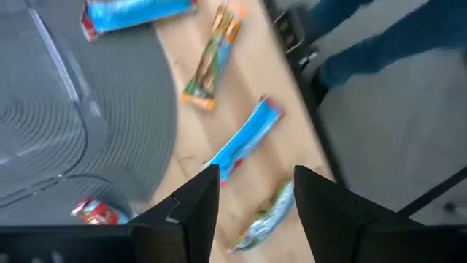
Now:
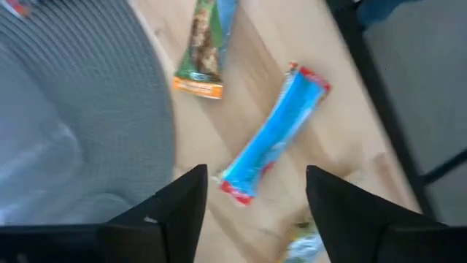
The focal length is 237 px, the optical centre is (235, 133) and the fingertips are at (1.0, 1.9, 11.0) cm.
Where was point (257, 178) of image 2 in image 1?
[230, 168]
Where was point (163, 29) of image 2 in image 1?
[180, 61]
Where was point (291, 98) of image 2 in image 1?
[258, 117]
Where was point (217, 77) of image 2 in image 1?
[211, 96]
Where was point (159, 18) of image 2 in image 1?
[178, 54]
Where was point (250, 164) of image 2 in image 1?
[226, 158]
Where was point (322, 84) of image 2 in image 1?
[280, 111]
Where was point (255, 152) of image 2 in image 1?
[230, 150]
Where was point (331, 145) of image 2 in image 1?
[284, 152]
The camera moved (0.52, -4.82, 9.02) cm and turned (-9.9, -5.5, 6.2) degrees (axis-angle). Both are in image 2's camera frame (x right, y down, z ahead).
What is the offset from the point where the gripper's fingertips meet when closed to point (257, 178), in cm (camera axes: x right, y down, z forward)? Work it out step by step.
In image 1: (230, 168)
Lens distortion: small
Corrected for the turn = (230, 168) rotated by (9.9, 5.5, -6.2) degrees = (254, 126)
Parallax in y = 126 − 178 = -52 px
Pixels from centre = 126 − 133 = -7 px
Depth = (focal length × move down − pixels from centre × move ahead) ÷ parallax = (237 × (-4.82) − (-7) × 9.02) ÷ (-52) = (-1142.34 − (-63.14)) ÷ (-52) = -1079.2 ÷ (-52) = 20.8 cm
Right of the camera = (x − centre x) × depth ÷ focal length = (257 − 235) × 20.8 ÷ 237 = 1.9 cm
Down from the camera = (y − centre y) × depth ÷ focal length = (178 − 133) × 20.8 ÷ 237 = 3.9 cm
From the fingertips = (right, down, depth) − fingertips = (1.9, 3.9, 20.8) − (1.0, 1.9, 11.0) = (0.9, 2.0, 9.8) cm
Is that point where the fingertips would close? no
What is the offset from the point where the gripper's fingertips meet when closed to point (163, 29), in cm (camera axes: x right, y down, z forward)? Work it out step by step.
In image 1: (180, 61)
Lens distortion: small
Corrected for the turn = (180, 61) rotated by (9.9, 5.5, -6.2) degrees = (191, 21)
Parallax in x = 191 − 163 = 28 px
Pixels from centre = 191 − 235 = -44 px
Depth = (focal length × move right − pixels from centre × move ahead) ÷ parallax = (237 × 0.52 − (-44) × 9.02) ÷ 28 = (123.24 − (-396.88)) ÷ 28 = 520.12 ÷ 28 = 18.6 cm
Right of the camera = (x − centre x) × depth ÷ focal length = (163 − 235) × 18.6 ÷ 237 = -5.7 cm
Down from the camera = (y − centre y) × depth ÷ focal length = (29 − 133) × 18.6 ÷ 237 = -8.2 cm
From the fingertips = (right, down, depth) − fingertips = (-5.7, -8.2, 18.6) − (1.0, 1.9, 11.0) = (-6.7, -10.1, 7.6) cm
Is that point where the fingertips would close? no
